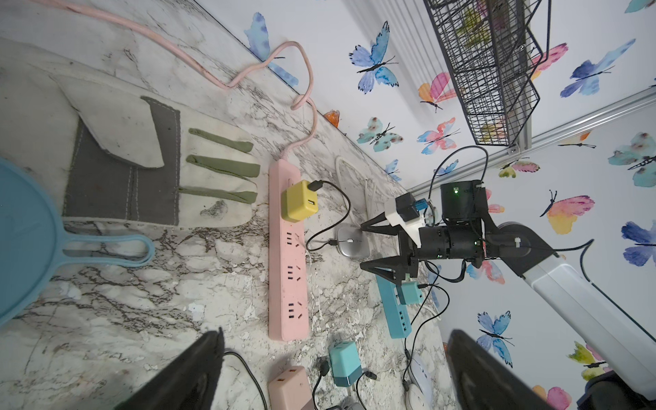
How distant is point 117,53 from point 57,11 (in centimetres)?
4.2

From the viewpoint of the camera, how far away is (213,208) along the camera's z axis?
25.4cm

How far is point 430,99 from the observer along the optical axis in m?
0.587

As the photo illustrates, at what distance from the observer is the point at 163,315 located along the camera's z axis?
20.0 centimetres

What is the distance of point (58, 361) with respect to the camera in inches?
5.93

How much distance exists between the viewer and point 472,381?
0.077 m

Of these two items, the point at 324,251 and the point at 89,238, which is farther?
the point at 324,251

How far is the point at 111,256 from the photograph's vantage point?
18.6cm

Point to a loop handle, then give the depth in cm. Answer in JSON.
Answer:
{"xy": [150, 250], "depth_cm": 20.0}

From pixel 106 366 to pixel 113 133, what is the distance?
0.176 metres

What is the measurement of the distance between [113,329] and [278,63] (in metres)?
0.461

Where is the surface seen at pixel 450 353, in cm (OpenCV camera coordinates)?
(4.7, 5.3, 9.1)

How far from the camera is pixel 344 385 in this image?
315 mm

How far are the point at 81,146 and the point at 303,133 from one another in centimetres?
32.4

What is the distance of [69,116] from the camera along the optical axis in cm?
18.7

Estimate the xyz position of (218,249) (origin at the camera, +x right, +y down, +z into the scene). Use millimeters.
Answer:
(-125, 42, 255)

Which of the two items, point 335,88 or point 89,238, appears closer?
point 89,238

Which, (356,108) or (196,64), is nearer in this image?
(196,64)
